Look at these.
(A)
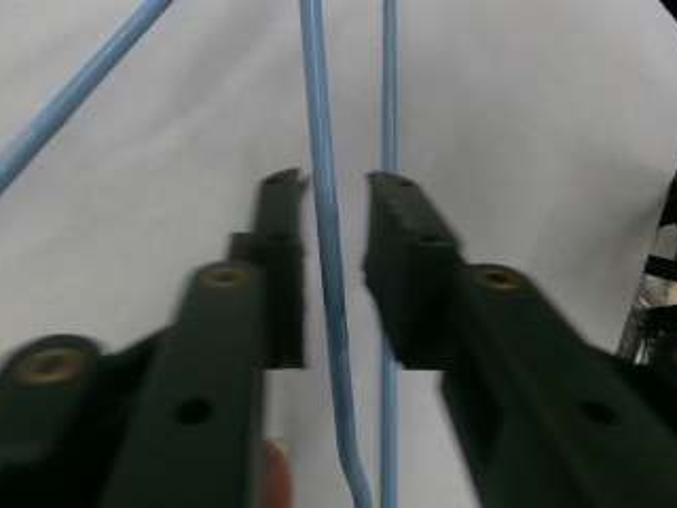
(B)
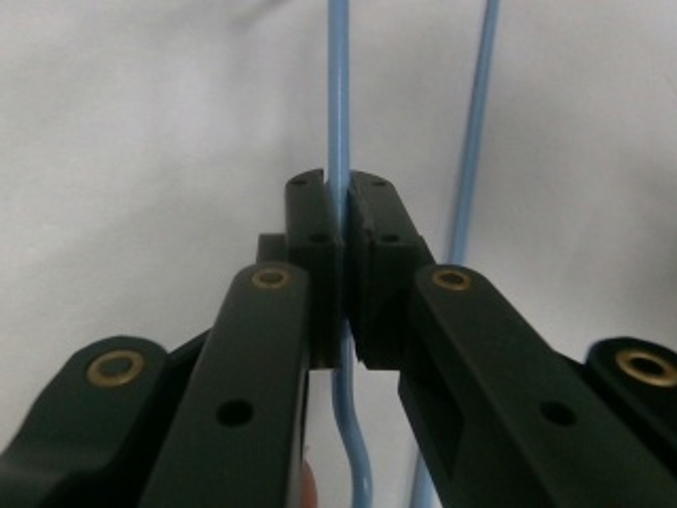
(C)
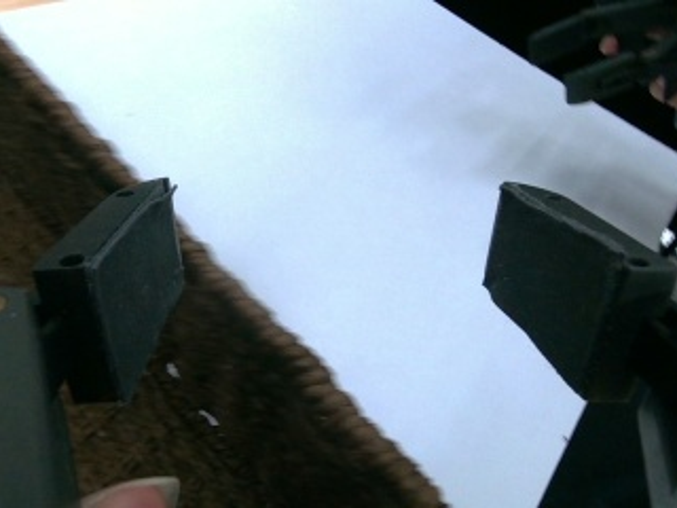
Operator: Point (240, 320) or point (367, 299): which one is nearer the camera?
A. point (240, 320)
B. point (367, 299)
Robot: A. point (240, 320)
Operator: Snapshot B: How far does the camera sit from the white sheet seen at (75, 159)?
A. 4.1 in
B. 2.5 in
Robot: A. 4.1 in
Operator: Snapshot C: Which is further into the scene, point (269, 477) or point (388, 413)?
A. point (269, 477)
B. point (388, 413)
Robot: B. point (388, 413)
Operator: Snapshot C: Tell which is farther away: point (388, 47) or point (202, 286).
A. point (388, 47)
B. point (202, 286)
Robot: A. point (388, 47)
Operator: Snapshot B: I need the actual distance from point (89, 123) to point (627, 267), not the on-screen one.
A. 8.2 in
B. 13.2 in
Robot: A. 8.2 in
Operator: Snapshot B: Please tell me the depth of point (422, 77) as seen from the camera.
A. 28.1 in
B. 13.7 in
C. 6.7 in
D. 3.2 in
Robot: C. 6.7 in
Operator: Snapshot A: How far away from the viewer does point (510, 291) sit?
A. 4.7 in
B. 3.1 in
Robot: B. 3.1 in
